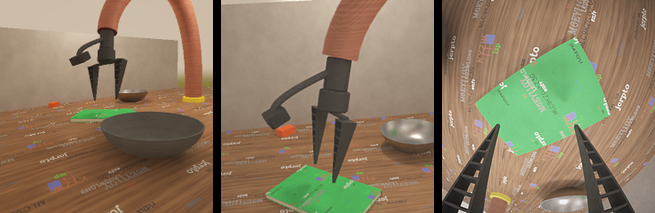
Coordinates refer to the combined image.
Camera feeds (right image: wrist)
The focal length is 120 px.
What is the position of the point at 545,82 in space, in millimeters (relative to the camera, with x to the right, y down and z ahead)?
(-4, -35, 166)

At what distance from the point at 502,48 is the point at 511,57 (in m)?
0.021

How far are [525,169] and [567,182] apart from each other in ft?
0.422

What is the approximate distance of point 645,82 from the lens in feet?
0.556

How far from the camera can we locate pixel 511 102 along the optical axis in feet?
0.587

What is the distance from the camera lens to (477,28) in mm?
139

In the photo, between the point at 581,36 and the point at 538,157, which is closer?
the point at 581,36

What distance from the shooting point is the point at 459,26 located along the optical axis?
13.3cm

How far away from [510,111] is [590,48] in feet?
0.542

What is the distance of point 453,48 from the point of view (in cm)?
15.0

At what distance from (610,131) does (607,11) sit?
0.221 meters

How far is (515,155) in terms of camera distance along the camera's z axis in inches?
9.44

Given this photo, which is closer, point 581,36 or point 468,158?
point 581,36

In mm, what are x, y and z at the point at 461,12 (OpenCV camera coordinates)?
(-157, -181, 122)

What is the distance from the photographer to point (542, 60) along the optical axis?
6.06 inches

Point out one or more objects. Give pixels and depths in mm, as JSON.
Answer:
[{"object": "book", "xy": [546, 100], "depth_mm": 176}]

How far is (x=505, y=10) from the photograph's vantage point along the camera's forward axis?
0.130m
